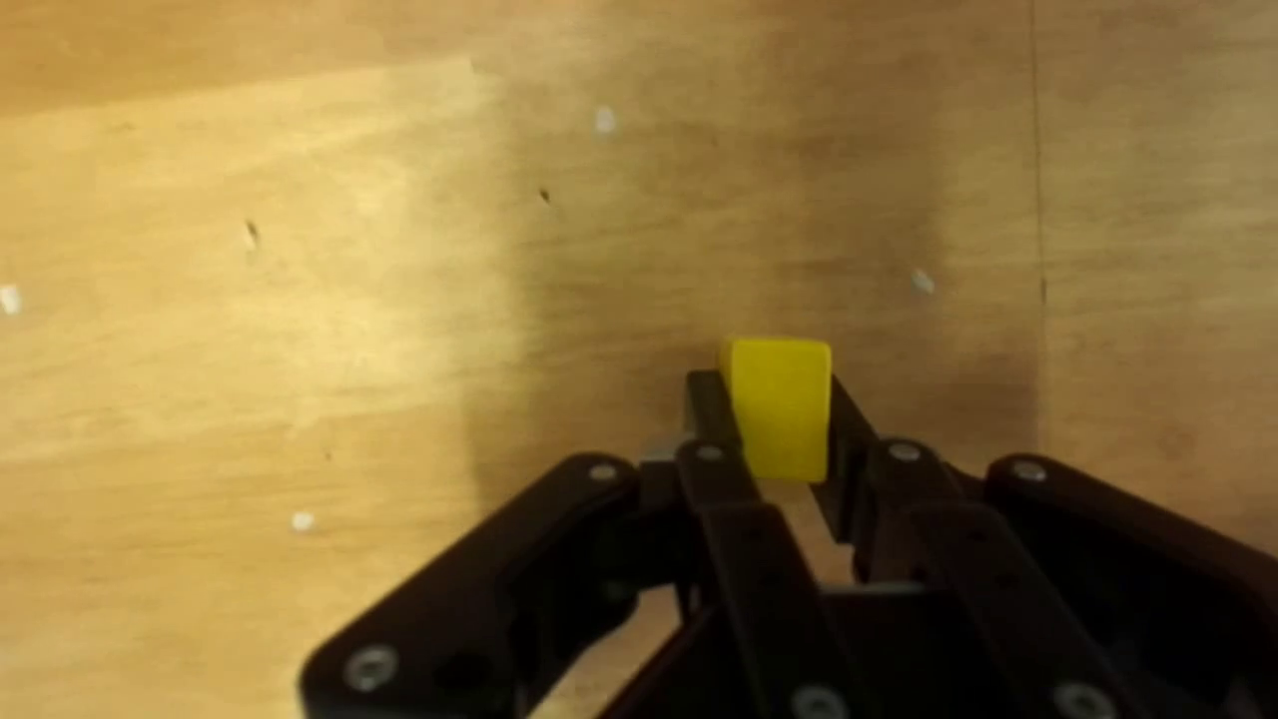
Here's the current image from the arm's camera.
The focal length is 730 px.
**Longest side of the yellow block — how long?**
Roughly 2.8 cm at its longest.

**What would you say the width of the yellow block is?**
About 1.9 cm.

